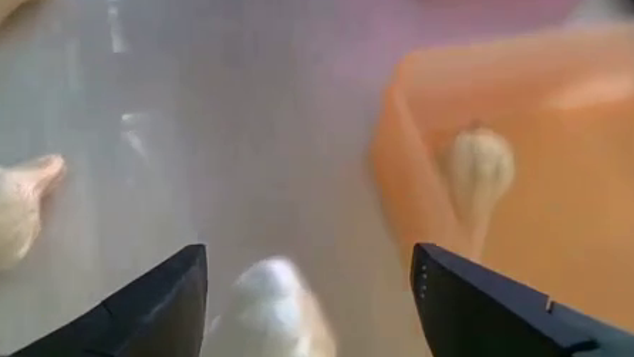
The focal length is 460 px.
Give me the depth of the spot at pixel 246,184. A rough figure will do. Answer: 10 inches
Give me the depth of the spot at pixel 589,320. A rough figure will do. Answer: 3 inches
Give me the depth of the spot at pixel 74,30. A rough figure will do. Answer: 11 inches
Give me the depth of the spot at pixel 444,103. A rough figure will do. Answer: 10 inches
Give me the depth of the spot at pixel 77,105. A rough figure will do. Answer: 10 inches
